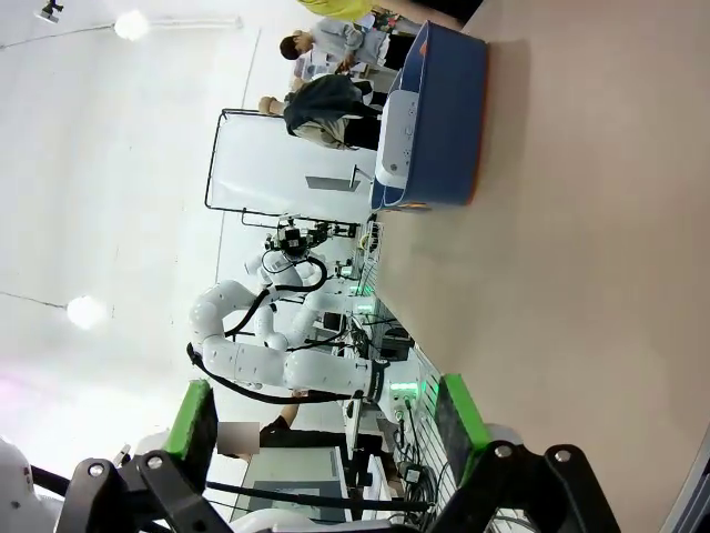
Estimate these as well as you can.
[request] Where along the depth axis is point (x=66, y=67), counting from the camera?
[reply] It's roughly 377 cm from the lens.
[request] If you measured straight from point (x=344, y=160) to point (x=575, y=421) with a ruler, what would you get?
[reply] ~374 cm
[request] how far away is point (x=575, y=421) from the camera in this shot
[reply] About 25 cm from the camera.
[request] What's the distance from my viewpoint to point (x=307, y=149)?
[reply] About 372 cm from the camera.
